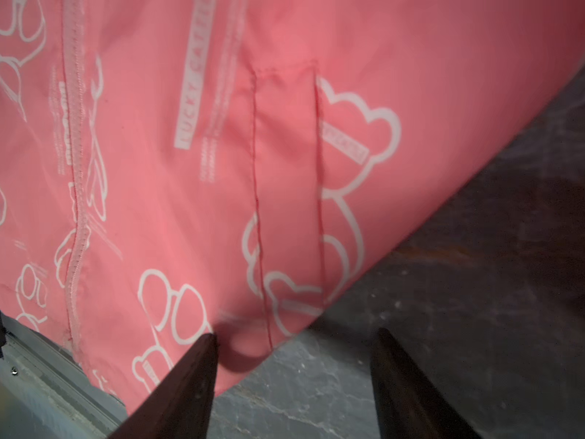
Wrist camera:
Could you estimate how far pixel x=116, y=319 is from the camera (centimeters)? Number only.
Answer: 13
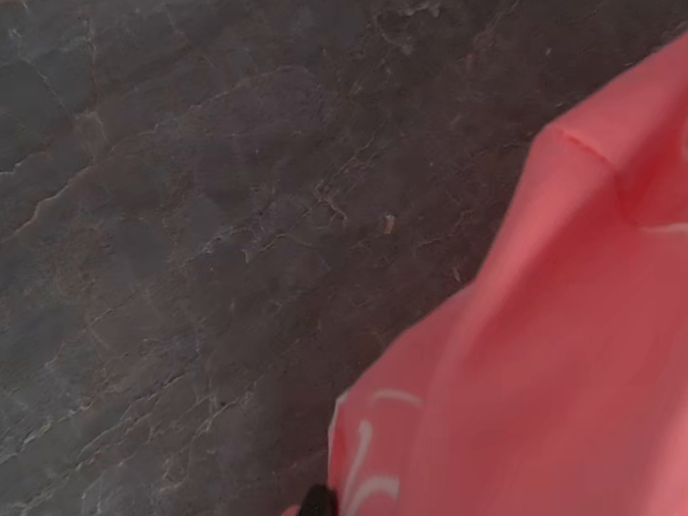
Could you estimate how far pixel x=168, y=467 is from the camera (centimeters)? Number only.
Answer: 25
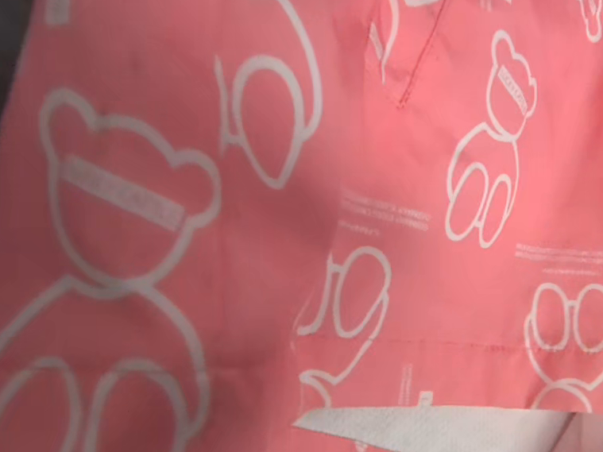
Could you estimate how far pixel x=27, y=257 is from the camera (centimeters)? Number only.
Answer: 10
